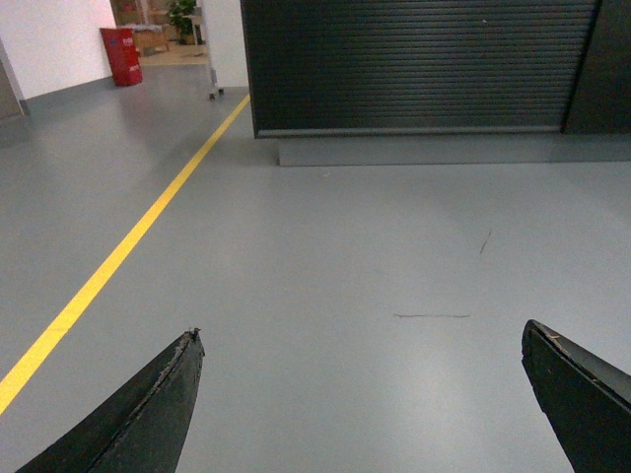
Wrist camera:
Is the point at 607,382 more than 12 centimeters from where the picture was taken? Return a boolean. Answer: False
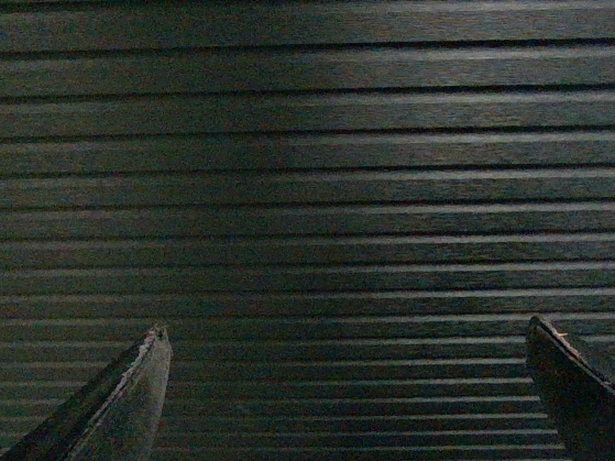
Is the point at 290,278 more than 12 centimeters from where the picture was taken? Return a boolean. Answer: True
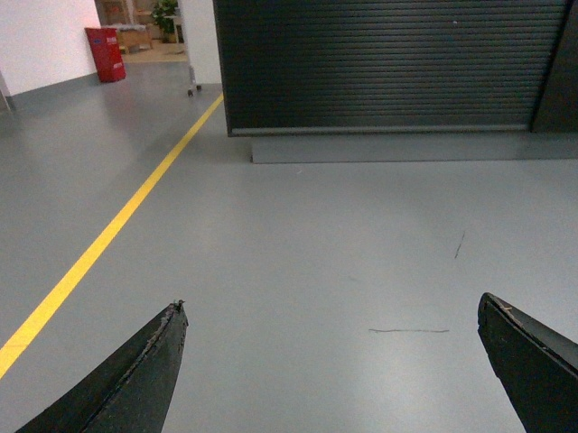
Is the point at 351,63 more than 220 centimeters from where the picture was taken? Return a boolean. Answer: False
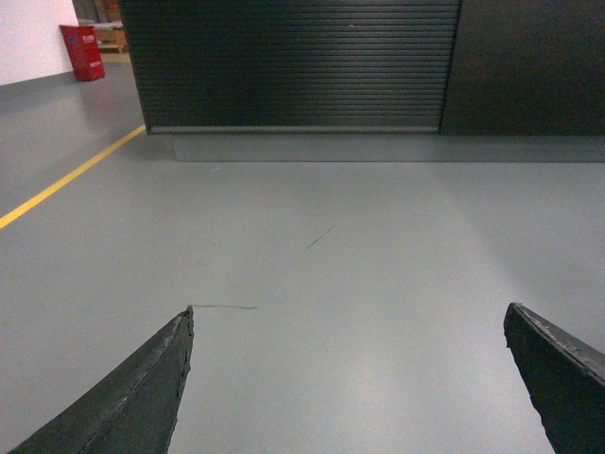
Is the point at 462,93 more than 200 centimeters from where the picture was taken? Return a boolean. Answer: False
